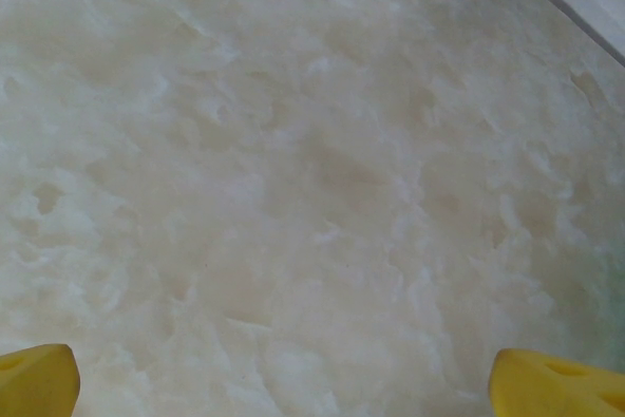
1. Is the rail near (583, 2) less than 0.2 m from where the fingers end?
Nope
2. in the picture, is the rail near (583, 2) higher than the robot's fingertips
Yep
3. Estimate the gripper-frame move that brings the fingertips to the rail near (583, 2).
0.267 m to the right, then 0.083 m up, then 0.347 m forward
